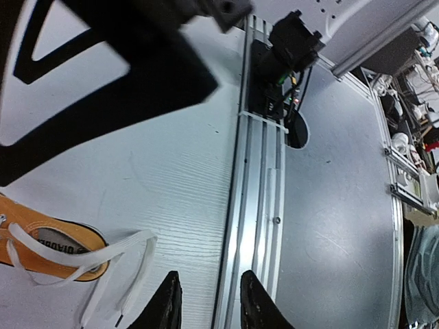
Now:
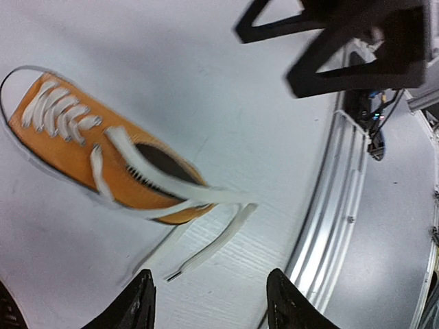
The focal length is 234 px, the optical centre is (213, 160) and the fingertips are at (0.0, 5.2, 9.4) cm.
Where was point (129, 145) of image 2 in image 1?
[25, 235]
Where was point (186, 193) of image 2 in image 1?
[76, 263]
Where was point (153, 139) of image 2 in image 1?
[46, 220]
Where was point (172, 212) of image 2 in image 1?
[79, 275]
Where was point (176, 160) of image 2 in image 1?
[66, 233]
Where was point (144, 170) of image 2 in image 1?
[41, 252]
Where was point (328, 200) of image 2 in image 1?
[244, 209]
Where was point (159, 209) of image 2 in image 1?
[68, 276]
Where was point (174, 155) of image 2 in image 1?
[64, 230]
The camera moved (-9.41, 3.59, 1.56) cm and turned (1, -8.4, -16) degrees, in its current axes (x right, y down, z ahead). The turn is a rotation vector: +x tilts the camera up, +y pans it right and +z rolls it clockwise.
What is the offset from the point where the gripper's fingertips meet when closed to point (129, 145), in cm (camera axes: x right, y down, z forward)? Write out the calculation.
In image 1: (25, 235)
Lens distortion: too large to triangulate
Estimated depth ≈ 16.0 cm
Right of the camera ≈ -6.0 cm
Down from the camera ≈ -1.0 cm
From the fingertips = (right, down, depth) − fingertips = (-6.0, -1.0, 16.0) − (0.0, 5.2, 9.4) = (-6.0, -6.2, 6.6) cm
Is that point where the fingertips would close? no
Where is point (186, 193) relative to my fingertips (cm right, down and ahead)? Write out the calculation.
In image 1: (76, 263)
Lens distortion: too large to triangulate
Estimated depth ≈ 16.2 cm
Right of the camera = (x − centre x) × depth ÷ focal length = (186 − 213) × 16.2 ÷ 234 = -1.9 cm
Down from the camera = (y − centre y) × depth ÷ focal length = (193 − 160) × 16.2 ÷ 234 = 2.3 cm
From the fingertips = (right, down, depth) − fingertips = (-1.9, 2.3, 16.2) − (0.0, 5.2, 9.4) = (-1.9, -2.9, 6.8) cm
Is that point where the fingertips would close? no
